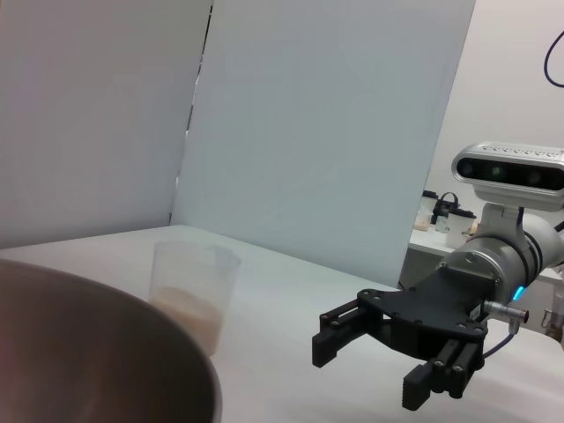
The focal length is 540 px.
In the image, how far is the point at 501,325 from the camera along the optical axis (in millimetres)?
730

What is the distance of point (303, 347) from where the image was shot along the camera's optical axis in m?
0.495

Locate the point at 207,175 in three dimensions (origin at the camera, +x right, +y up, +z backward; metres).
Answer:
(-0.112, 0.062, -0.875)

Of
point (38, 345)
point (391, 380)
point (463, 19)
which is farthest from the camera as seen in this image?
point (463, 19)

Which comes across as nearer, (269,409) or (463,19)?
(269,409)

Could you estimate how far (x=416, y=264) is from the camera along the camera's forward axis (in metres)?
1.948

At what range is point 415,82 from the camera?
75.3 cm

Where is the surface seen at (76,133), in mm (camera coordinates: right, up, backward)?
(-237, 96, -642)

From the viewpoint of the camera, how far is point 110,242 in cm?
68.2

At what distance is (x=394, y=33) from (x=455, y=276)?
1.550 ft

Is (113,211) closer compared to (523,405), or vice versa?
(523,405)

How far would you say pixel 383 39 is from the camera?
75.9 centimetres

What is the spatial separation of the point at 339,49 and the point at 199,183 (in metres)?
0.305

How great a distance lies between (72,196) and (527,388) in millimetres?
547

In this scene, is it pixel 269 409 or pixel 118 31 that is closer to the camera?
pixel 269 409

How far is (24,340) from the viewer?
31.1 centimetres

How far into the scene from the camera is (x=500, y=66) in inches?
88.37

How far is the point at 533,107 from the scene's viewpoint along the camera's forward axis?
2220mm

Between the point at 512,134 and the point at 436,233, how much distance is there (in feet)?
1.721

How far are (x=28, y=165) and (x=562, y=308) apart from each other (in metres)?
1.502

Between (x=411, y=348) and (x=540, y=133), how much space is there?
2184mm

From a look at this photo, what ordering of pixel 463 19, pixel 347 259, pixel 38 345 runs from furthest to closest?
pixel 347 259, pixel 463 19, pixel 38 345

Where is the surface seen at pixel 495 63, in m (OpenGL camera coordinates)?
(0.911, 0.627, -2.250)
